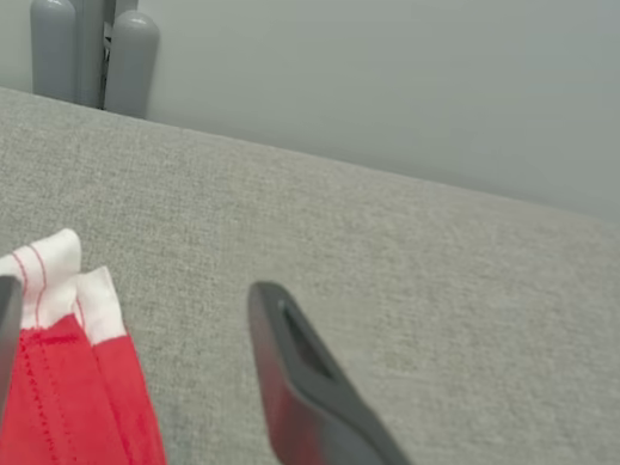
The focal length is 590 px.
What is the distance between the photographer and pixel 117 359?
148 millimetres

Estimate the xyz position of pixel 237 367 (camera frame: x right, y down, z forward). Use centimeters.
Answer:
(-2.0, 3.8, 16.5)

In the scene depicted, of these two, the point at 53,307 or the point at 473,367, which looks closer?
the point at 53,307

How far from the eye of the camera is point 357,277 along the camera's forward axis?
206mm

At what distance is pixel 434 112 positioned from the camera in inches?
21.20

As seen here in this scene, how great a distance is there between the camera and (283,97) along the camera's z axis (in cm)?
52.7

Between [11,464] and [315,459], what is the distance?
0.275ft

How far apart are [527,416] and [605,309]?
0.222 ft

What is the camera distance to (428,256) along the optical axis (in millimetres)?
227

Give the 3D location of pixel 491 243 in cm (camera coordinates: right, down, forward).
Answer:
(6.6, 0.4, 24.8)

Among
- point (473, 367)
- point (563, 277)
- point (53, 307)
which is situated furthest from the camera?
point (563, 277)

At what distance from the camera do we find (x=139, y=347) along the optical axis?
156mm

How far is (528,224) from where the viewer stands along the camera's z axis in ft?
0.872

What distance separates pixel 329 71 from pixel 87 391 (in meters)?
0.412

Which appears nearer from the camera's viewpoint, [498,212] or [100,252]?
[100,252]

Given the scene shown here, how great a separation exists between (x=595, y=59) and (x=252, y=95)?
0.253 metres

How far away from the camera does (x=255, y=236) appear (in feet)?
0.666

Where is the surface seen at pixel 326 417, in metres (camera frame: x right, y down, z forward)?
(0.002, 0.025, 0.081)

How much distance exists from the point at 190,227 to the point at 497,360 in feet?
0.345

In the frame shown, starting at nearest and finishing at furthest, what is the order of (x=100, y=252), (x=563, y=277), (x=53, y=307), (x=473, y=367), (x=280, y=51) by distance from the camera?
(x=53, y=307), (x=100, y=252), (x=473, y=367), (x=563, y=277), (x=280, y=51)

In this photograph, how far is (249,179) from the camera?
0.226 m

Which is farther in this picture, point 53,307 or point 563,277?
point 563,277

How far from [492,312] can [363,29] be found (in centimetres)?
31.9
